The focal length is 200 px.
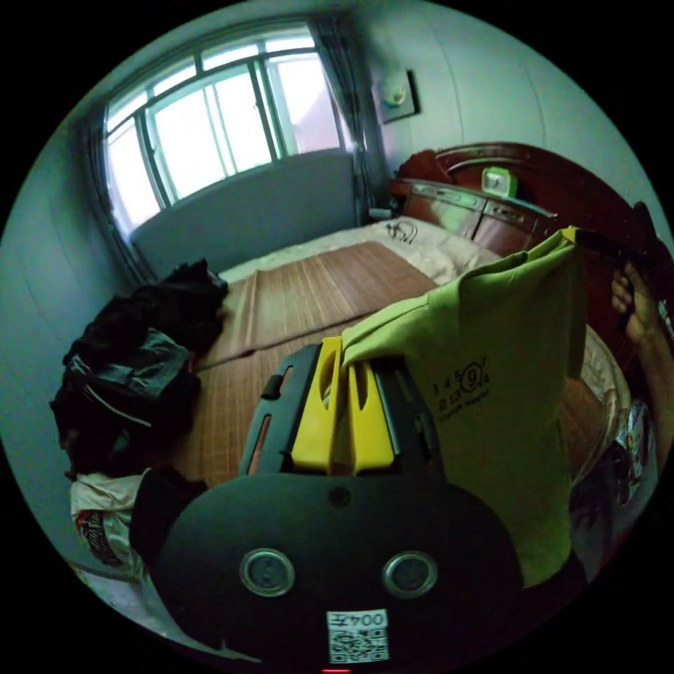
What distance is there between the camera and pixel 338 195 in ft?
6.912

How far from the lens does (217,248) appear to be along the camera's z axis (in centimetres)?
201.0

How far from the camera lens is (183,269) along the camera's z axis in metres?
0.920

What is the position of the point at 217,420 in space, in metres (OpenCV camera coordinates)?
(-0.420, 0.265, 0.565)

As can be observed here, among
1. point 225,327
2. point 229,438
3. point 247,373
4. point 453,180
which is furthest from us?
point 453,180

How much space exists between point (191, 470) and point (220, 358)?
0.475 meters

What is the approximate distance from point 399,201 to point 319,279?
1.607 meters

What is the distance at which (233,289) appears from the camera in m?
1.227

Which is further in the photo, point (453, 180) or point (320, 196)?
point (320, 196)

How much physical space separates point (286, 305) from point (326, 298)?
7.98 inches

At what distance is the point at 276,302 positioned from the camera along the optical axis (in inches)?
39.19

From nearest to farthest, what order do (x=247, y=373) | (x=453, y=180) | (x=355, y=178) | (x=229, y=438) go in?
(x=229, y=438)
(x=247, y=373)
(x=453, y=180)
(x=355, y=178)

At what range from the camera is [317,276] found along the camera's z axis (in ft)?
3.679

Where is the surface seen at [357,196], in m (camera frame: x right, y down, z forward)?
(0.228, -1.907, 2.154)

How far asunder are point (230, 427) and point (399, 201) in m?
2.442

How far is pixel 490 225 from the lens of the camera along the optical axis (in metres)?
0.882

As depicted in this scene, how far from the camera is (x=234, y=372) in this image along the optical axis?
0.704 metres

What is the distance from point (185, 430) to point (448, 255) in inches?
63.09

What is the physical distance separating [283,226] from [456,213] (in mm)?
1923

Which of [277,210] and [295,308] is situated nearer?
[295,308]

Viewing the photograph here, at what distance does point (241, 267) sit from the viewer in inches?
58.52

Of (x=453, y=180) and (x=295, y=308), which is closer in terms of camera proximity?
(x=295, y=308)

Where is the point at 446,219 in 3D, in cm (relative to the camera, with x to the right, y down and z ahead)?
(81.6, -94.6, 120.0)
